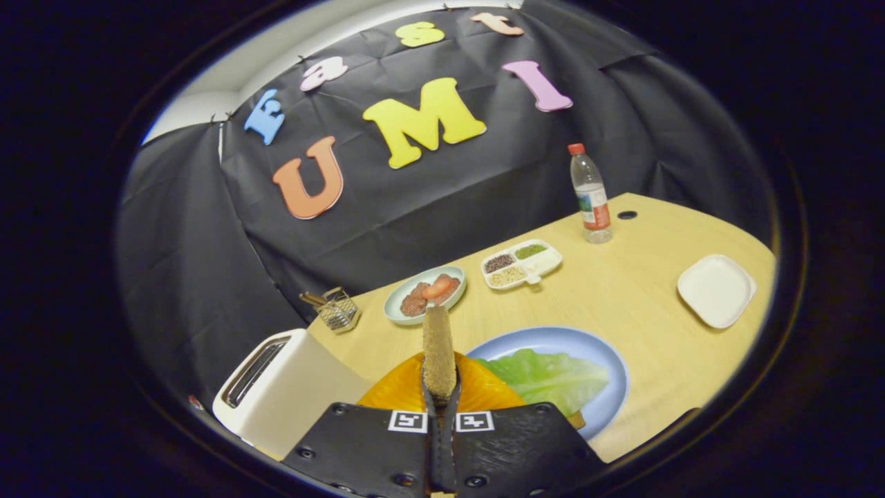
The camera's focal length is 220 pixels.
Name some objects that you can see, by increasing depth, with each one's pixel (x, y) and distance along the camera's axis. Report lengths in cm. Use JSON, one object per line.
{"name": "green lettuce leaf", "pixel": [568, 383], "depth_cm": 14.8}
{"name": "plastic bottle", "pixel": [588, 186], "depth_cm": 34.6}
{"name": "white divided tray", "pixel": [535, 266], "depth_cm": 41.5}
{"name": "sliced meat", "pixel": [413, 304], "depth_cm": 47.2}
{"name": "metal wire basket", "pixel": [340, 314], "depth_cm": 48.5}
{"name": "yellow foam letter", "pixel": [440, 102], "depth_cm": 60.4}
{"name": "orange foam letter", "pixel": [301, 205], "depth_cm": 71.2}

